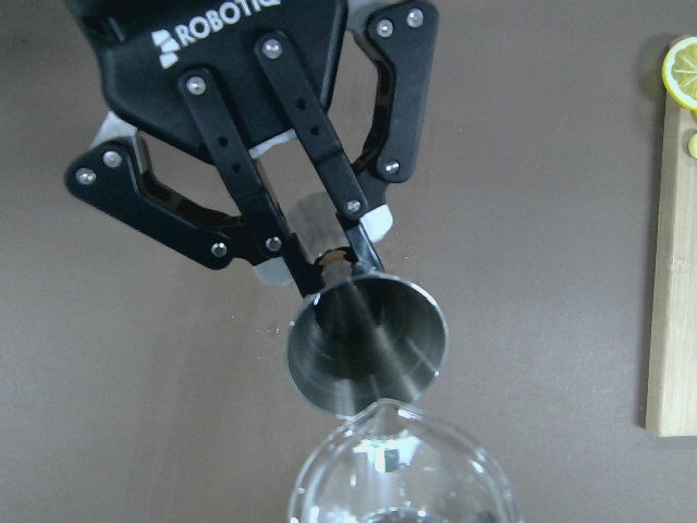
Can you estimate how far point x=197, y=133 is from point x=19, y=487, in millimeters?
328 millimeters.

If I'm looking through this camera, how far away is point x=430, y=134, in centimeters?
38.9 centimeters.

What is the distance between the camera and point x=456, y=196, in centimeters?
39.4 centimeters.

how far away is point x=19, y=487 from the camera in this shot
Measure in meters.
0.350 meters.

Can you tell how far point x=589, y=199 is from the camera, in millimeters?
413 millimeters.

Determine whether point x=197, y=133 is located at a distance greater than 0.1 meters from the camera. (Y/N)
Y.

